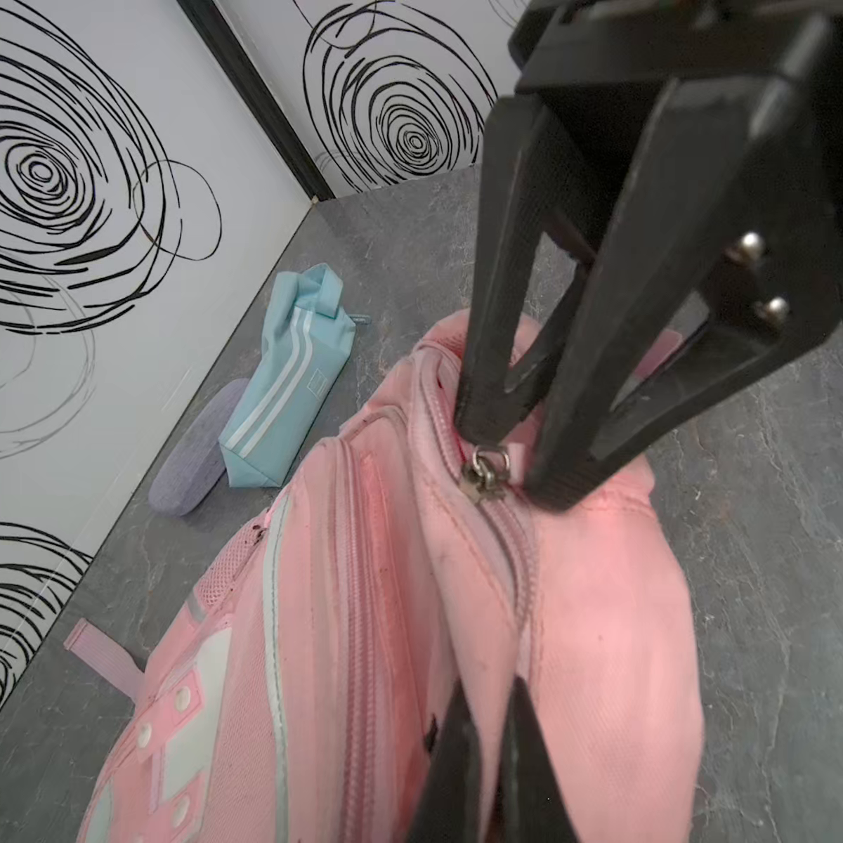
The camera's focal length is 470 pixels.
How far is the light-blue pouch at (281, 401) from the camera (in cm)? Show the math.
True size ≈ 23.2 cm
Edge pixels: (252, 486), (329, 267)
Size in the image = √((329 − 252)² + (486 − 267)²) = 232 px
Distance from the camera = focal length × true size ÷ size in the image = 470 × 23.2 ÷ 232 = 47.0 cm
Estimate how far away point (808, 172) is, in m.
0.077
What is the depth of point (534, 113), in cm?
10.5
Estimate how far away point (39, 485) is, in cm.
52.0
